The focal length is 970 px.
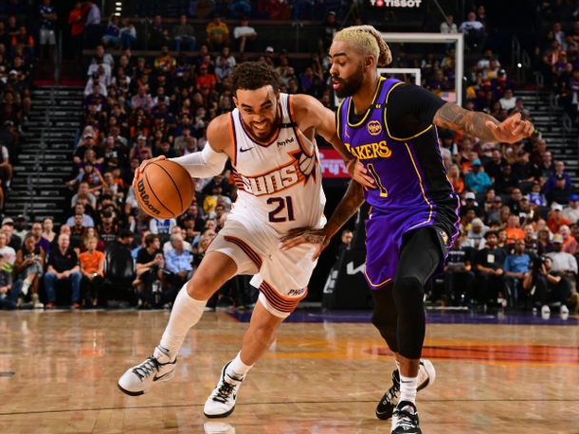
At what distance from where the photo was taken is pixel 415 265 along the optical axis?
440cm

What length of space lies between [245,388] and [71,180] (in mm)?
11698

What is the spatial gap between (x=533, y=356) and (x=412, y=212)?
3756 mm

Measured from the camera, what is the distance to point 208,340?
9024mm

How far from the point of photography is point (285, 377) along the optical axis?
637 centimetres

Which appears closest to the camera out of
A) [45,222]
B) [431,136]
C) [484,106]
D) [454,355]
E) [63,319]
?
[431,136]

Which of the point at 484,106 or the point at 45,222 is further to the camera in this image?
the point at 484,106

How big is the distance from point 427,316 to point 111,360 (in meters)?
6.36

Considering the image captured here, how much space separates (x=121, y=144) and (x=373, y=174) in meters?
13.3

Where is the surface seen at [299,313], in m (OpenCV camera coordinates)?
(0.14, 1.33, 13.45)

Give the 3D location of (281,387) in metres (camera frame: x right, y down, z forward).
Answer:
(-0.05, 1.04, 5.92)

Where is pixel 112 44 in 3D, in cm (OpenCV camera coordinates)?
(-383, -374, 2087)

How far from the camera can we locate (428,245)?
4509mm

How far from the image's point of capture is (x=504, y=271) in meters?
14.8

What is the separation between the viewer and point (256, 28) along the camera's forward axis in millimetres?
21830

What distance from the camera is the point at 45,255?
47.0 ft

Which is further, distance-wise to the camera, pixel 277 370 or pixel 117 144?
pixel 117 144

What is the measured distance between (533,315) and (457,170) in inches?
138

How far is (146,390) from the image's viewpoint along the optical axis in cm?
482

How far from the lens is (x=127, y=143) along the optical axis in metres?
17.9

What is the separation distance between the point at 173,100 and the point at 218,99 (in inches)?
35.1

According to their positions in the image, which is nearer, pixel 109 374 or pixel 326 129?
pixel 326 129

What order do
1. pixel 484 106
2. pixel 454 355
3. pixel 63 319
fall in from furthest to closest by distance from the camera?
pixel 484 106
pixel 63 319
pixel 454 355
